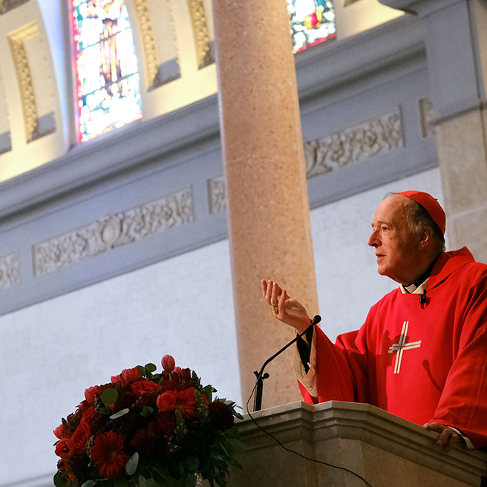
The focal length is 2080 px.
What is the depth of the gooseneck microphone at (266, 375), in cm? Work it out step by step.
Edge pixels: (319, 315), (253, 410)
Actual span across the view ≈ 33.8 cm
Span in the image = sqrt((319 - 253)^2 + (410 - 315)^2) = 116 px
Depth = focal length * actual span / span in the image = 2080 * 33.8 / 116 = 606.1 cm
